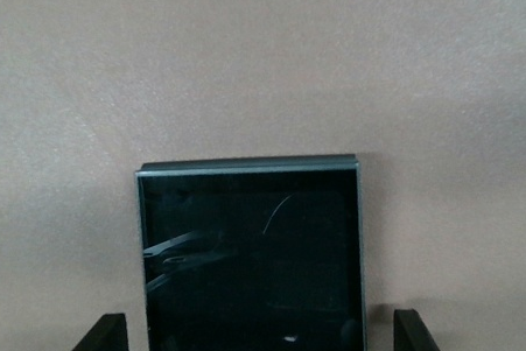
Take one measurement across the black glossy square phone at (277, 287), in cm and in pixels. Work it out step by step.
Real size ≈ 6.8 cm
Edge pixels: (146, 293), (360, 284)
Apparent size = √((360 − 146)² + (293 − 284)²) = 214 px
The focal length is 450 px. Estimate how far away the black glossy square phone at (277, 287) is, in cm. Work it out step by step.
Depth = focal length × real size / apparent size = 450 × 6.8 / 214 = 14.3 cm
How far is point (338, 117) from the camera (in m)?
0.15
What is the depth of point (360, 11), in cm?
14.5
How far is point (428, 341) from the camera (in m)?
0.13
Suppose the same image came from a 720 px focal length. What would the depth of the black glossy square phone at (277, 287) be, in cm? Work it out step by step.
Depth = focal length × real size / apparent size = 720 × 6.8 / 214 = 22.9 cm
